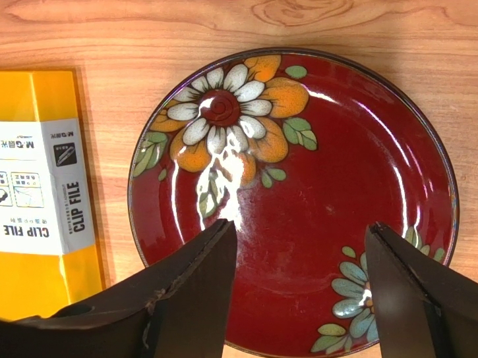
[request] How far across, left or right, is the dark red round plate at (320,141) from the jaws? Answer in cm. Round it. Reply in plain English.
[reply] Just about 1 cm to the right.
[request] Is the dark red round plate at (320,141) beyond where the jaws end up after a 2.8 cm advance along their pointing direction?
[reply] Yes.
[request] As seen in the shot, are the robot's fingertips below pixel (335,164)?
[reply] Yes.
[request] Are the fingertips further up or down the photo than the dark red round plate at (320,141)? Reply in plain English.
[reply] In the photo, the fingertips appear further down.
